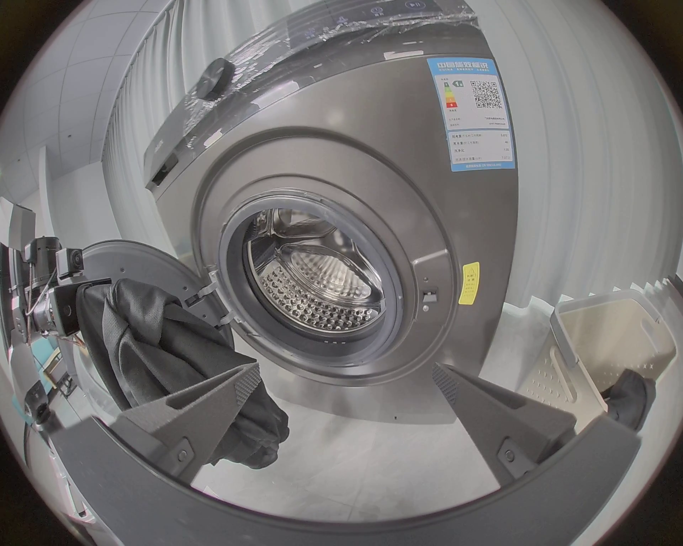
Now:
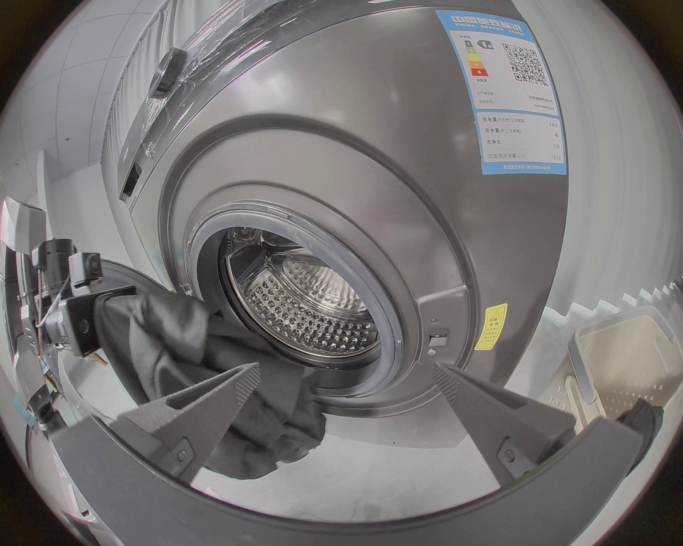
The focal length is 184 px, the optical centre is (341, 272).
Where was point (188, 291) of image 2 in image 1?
[213, 271]
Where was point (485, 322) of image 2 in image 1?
[463, 278]
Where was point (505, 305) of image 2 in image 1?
[477, 263]
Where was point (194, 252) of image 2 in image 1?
[228, 232]
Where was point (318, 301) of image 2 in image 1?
[323, 290]
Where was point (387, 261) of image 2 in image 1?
[389, 232]
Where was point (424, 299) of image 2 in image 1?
[417, 261]
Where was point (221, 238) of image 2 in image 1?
[249, 223]
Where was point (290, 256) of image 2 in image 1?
[298, 247]
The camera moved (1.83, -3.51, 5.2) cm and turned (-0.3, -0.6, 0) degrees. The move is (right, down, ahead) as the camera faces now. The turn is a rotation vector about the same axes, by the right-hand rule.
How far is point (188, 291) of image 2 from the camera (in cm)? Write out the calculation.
Same point in image 1: (213, 271)
Lens distortion: too large to triangulate
Depth by eye ~ 27.2 cm
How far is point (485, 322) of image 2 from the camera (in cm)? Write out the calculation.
Same point in image 1: (463, 278)
Lens distortion: too large to triangulate
Depth by eye ~ 12.6 cm
